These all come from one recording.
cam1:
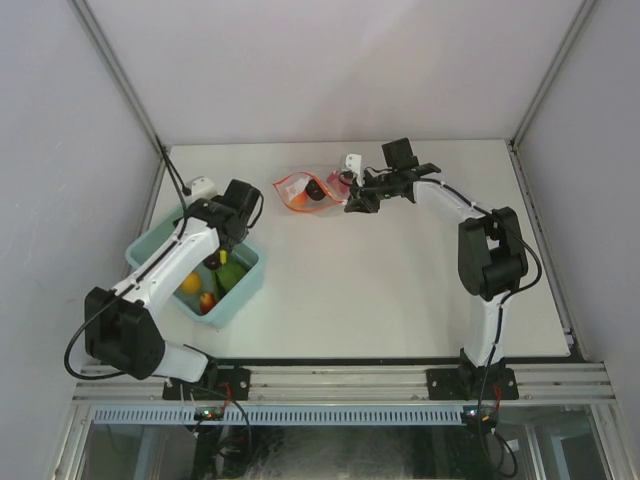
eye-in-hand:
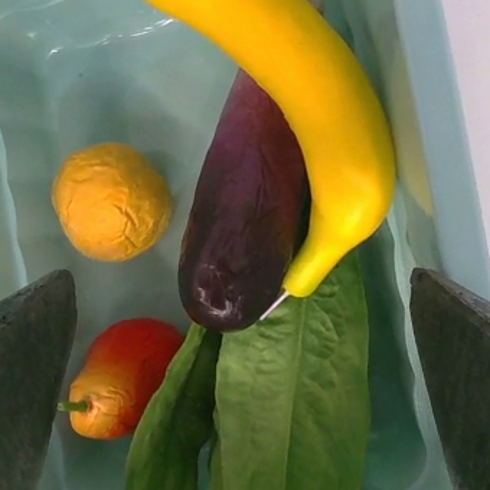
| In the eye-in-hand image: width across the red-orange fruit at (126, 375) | 38 mm. |
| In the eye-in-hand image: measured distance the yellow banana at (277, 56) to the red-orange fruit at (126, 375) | 160 mm. |
